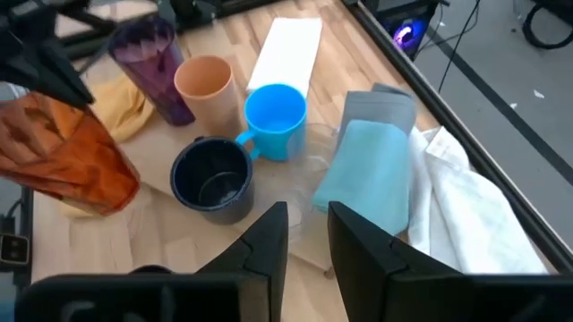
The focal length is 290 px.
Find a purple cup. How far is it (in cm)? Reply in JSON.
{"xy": [149, 76], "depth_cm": 38.5}
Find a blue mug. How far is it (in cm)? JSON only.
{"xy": [275, 104], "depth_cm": 44.9}
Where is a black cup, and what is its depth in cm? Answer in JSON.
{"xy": [211, 169], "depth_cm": 44.0}
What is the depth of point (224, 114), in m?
0.41
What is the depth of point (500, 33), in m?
1.89
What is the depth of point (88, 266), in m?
0.44
